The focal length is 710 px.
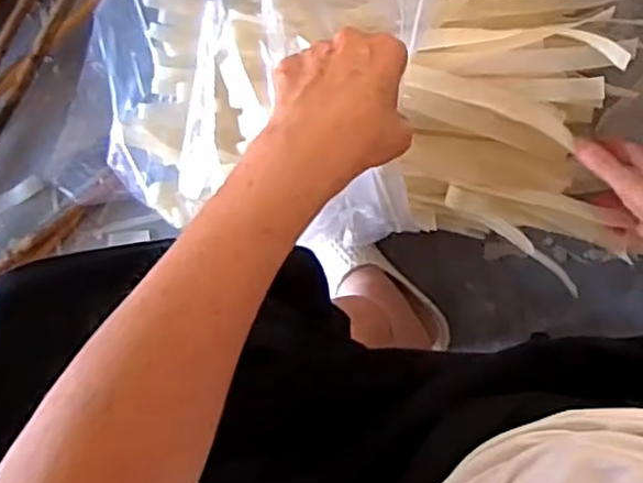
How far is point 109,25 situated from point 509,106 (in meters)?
0.364

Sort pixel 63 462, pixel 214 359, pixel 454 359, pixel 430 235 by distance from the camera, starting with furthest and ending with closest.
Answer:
pixel 430 235 → pixel 454 359 → pixel 214 359 → pixel 63 462

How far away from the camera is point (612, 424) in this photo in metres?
0.414

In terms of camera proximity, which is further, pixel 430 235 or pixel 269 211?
pixel 430 235

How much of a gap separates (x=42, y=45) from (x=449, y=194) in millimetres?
430

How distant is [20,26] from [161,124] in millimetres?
238

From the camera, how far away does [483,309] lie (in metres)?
0.729

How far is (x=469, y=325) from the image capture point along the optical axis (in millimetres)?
730

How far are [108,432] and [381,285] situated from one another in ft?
1.343

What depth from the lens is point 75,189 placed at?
2.558 ft

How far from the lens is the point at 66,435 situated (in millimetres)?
295

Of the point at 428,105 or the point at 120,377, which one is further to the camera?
the point at 428,105

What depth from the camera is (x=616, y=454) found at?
1.235 feet

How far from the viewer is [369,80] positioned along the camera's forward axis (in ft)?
1.191

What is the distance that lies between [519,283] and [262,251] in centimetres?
46.0

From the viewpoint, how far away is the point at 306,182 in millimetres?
333

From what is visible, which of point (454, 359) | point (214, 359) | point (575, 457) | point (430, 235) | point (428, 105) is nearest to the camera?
point (214, 359)

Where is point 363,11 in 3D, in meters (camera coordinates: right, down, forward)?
(0.032, -0.176, 0.536)

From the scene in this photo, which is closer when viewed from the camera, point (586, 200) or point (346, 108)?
point (346, 108)

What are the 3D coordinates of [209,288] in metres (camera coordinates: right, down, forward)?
(-0.049, 0.021, 0.320)

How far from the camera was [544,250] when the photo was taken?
70.8cm

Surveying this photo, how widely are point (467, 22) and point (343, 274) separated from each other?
256 millimetres

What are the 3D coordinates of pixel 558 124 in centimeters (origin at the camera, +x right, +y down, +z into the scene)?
(19.2, -9.4, 56.2)
